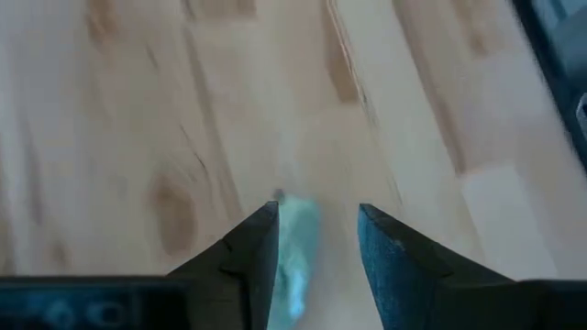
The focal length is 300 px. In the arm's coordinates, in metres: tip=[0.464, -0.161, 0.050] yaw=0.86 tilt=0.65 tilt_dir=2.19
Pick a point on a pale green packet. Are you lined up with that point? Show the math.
Pale green packet: pixel (295, 252)
Spot straight below the gripper: (304, 227)
Error right in the image: about -0.006 m
Error up in the image: about -0.012 m
Image right, in the arm's axes = (cos(yaw), sin(yaw)) = (cos(0.86), sin(0.86)) = (0.652, 0.758)
Image up, in the arm's axes = (-sin(yaw), cos(yaw)) = (-0.758, 0.652)
Move = error right * image right + error up * image up = -0.006 * (0.652, 0.758) + (-0.012) * (-0.758, 0.652) = (0.005, -0.012) m
Goal = tip + move = (0.464, -0.161) + (0.005, -0.012) = (0.469, -0.173) m
Distance to move = sqrt(0.005^2 + (-0.012)^2) = 0.013 m
Lined up (within 0.02 m)? 0.013 < 0.02, so yes
